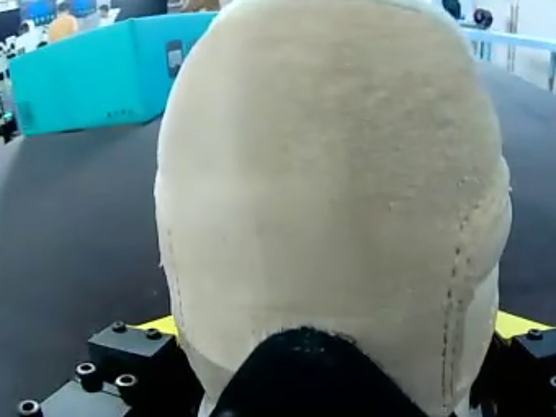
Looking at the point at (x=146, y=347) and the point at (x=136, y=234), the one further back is the point at (x=136, y=234).
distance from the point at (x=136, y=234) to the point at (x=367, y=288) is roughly 19.3 cm
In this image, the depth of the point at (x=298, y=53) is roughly 4.6 cm.
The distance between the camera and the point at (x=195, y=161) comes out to 5.8 cm.
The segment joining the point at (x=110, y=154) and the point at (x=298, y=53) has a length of 35.8 cm.
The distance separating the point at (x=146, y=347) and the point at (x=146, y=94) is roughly 42.2 cm.
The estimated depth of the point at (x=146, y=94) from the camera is 42.3 cm.
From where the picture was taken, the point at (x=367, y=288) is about 5.3 cm away.
